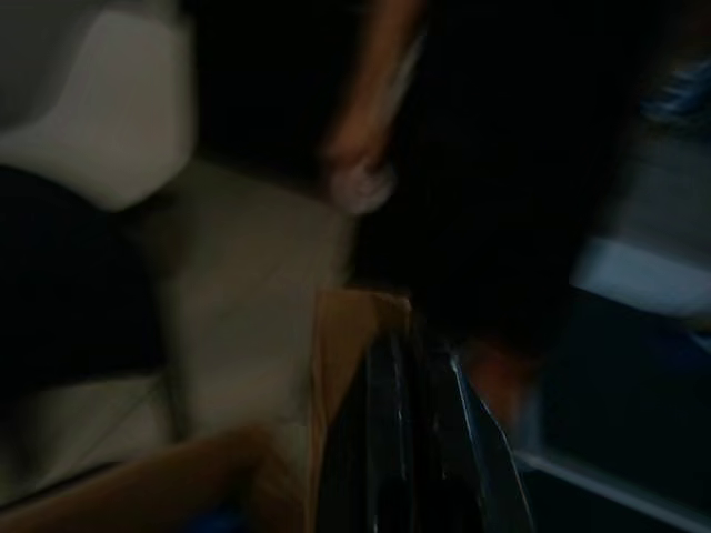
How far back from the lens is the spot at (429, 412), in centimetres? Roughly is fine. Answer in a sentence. The depth is 7 centimetres.
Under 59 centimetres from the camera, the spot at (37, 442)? No.
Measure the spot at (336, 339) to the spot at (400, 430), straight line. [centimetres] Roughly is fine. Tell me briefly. 4 centimetres
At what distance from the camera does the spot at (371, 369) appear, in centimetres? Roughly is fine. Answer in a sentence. That's 8 centimetres.
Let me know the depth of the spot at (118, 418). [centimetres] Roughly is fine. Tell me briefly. About 88 centimetres.
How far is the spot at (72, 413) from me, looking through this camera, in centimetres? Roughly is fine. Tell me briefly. Somewhere near 85 centimetres.
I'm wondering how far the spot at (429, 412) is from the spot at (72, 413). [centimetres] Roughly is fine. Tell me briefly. About 98 centimetres, straight-line.
